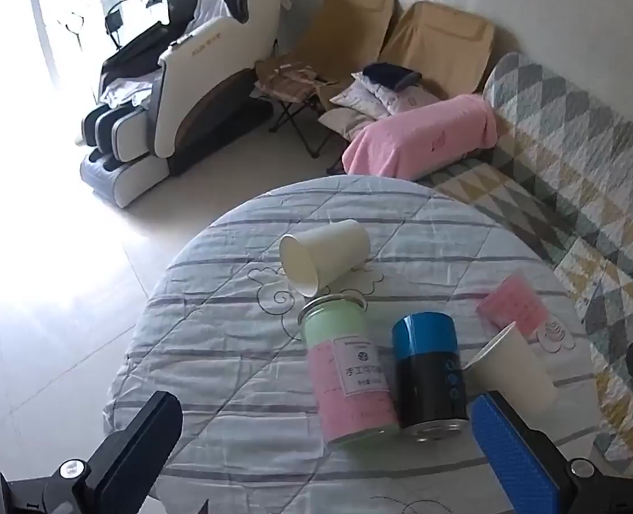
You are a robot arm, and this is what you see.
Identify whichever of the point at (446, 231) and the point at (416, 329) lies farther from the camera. The point at (446, 231).
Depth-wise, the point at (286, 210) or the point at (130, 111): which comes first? The point at (286, 210).
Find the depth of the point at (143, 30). Approx. 1.634 m.
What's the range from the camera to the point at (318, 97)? Approx. 1.545 m.
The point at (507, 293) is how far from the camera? Approx. 0.345 m.
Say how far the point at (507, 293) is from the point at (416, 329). Approx. 0.124 m.
